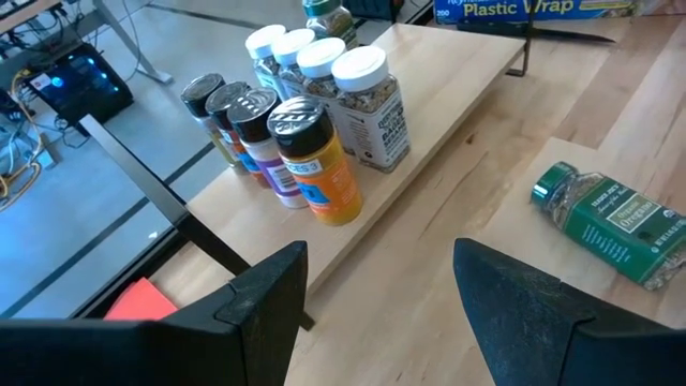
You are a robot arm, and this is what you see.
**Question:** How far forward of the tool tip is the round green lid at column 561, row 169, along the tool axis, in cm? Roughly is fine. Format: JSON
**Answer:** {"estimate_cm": 18}

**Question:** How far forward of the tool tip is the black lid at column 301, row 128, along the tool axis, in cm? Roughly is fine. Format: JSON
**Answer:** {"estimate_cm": 14}

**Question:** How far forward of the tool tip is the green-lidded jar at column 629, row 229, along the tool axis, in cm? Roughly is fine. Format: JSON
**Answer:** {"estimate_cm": 12}

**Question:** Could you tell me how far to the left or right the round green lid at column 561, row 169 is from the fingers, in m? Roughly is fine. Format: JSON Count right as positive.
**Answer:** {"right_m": 0.17}

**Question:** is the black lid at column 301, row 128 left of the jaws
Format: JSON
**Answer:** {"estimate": true}

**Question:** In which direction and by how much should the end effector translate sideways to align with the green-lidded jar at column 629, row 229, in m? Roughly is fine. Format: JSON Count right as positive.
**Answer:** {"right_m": 0.19}

